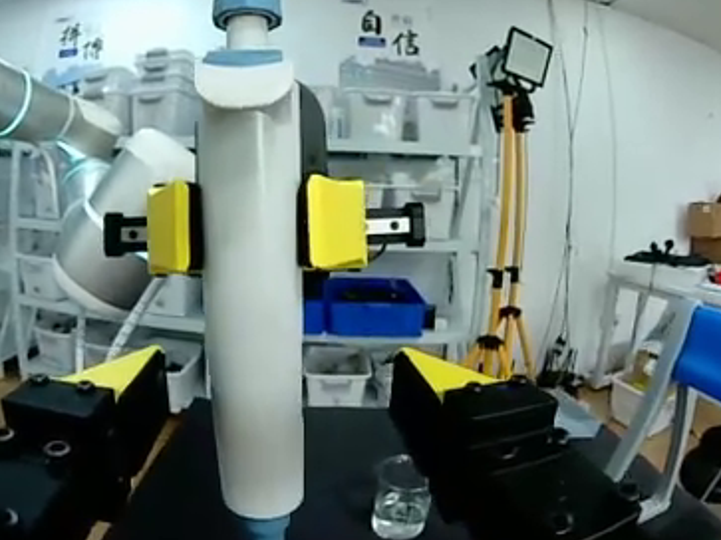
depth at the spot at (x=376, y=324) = 1787 millimeters
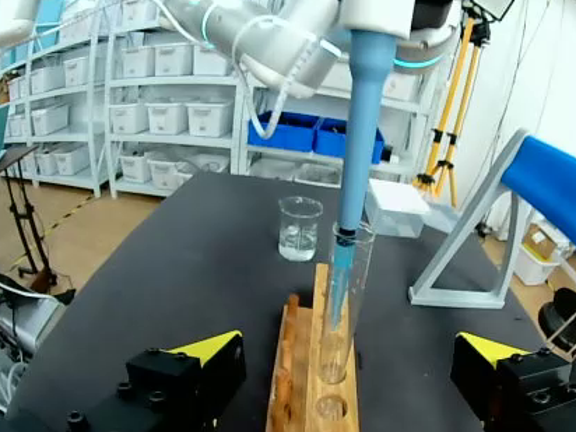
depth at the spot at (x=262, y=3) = 1463 millimeters
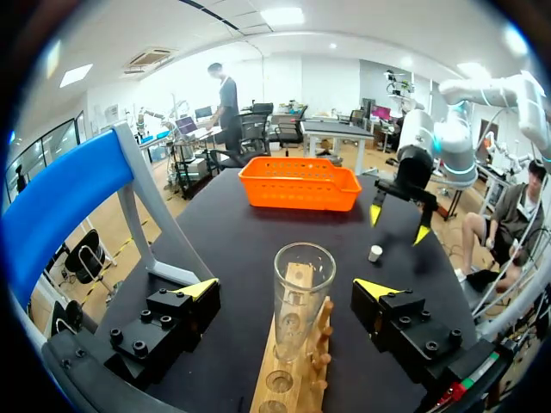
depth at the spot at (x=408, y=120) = 348 millimeters
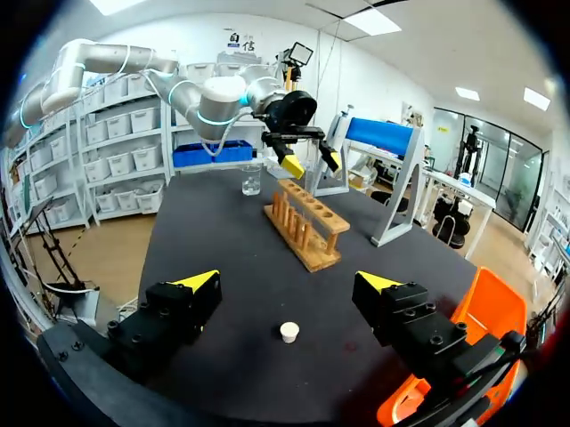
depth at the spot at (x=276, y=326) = 212 millimeters
